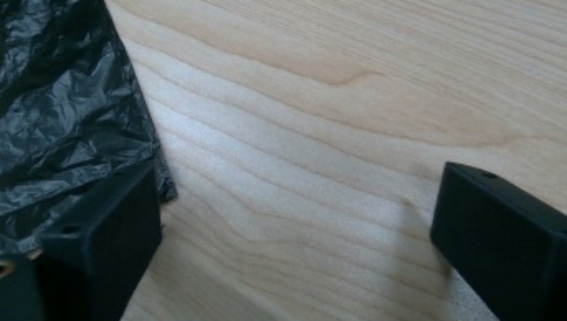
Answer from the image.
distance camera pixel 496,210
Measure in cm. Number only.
7.5
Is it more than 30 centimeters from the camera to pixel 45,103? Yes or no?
No
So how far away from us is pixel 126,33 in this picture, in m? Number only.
0.134
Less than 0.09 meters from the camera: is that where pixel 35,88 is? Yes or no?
No
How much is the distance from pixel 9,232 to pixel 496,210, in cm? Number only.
13.2
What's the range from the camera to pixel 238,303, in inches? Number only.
4.0
